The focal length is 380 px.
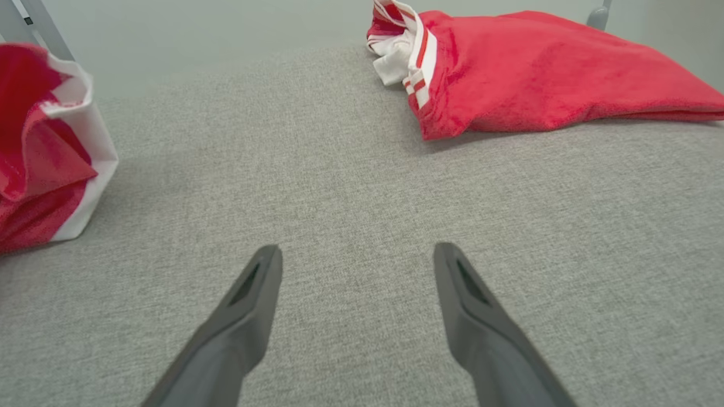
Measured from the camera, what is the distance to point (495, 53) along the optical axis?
0.845 ft

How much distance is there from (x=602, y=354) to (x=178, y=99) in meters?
0.320

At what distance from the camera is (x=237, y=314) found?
0.079 metres

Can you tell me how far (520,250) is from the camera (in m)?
0.176

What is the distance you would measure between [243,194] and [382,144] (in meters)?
0.088

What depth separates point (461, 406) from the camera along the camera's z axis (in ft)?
0.428

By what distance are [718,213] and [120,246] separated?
29.5 centimetres

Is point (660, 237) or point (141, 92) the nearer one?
point (660, 237)

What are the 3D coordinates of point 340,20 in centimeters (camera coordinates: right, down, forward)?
(-3.8, -31.3, 67.3)

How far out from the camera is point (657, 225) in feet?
0.603

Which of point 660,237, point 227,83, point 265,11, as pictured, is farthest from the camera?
point 265,11

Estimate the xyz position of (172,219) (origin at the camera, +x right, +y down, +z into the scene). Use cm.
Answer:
(-10.0, 0.9, 19.6)

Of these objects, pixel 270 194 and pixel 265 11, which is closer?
pixel 270 194

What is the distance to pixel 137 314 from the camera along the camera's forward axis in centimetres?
15.7

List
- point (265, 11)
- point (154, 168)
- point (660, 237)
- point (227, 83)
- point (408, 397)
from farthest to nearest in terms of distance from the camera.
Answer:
1. point (265, 11)
2. point (227, 83)
3. point (154, 168)
4. point (660, 237)
5. point (408, 397)

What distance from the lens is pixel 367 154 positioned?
0.228 m

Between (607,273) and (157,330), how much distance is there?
0.192m

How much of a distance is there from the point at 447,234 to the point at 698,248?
11.1 centimetres

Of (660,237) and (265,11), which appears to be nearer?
(660,237)

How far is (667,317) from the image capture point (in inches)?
5.96

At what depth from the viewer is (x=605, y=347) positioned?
0.472 ft

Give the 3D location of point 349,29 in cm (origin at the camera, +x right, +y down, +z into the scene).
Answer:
(-2.3, -30.3, 68.4)

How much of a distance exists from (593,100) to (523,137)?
1.91 inches
